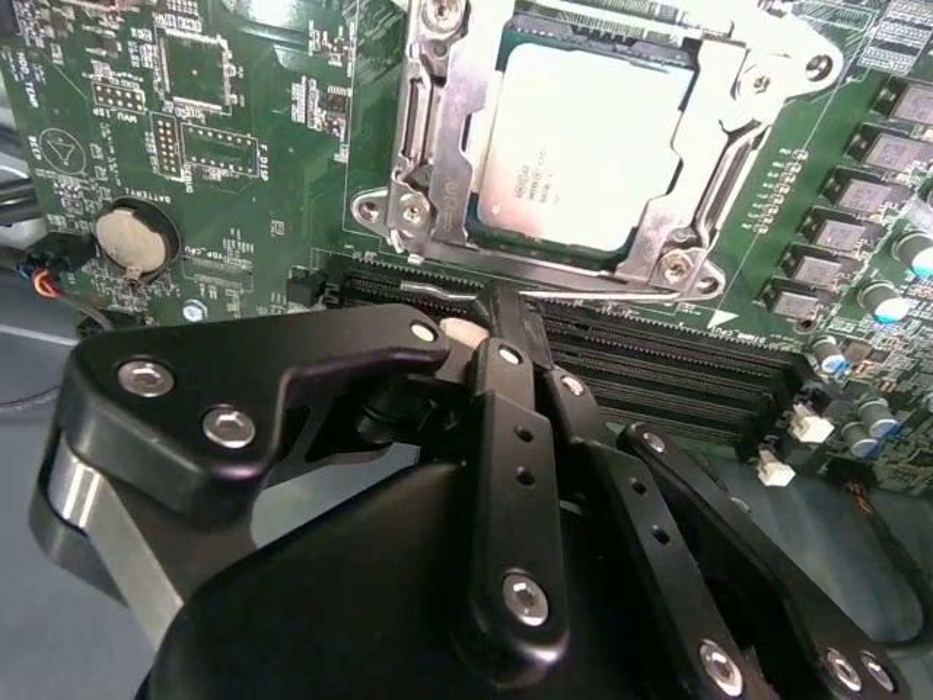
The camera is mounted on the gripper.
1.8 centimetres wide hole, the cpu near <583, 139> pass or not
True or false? false
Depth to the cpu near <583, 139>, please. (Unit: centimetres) around 13.2 centimetres
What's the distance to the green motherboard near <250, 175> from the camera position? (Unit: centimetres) around 15.4 centimetres
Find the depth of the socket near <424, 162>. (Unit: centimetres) around 14.1 centimetres
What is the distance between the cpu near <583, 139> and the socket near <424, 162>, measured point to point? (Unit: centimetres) around 3.8 centimetres
